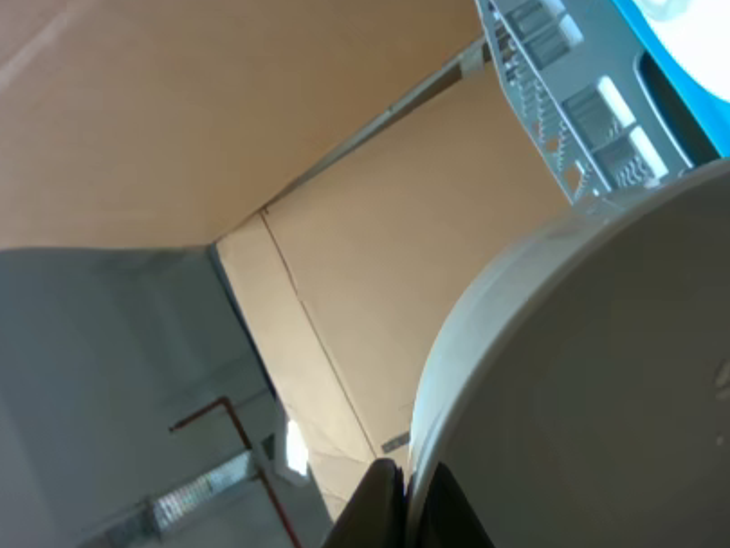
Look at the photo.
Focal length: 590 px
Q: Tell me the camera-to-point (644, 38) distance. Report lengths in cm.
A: 46.8cm.
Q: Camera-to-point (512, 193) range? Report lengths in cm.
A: 113.6cm.
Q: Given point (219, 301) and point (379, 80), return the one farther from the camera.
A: Point (219, 301).
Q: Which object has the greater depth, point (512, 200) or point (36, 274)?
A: Point (36, 274).
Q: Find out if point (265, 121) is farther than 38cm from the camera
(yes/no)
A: Yes.
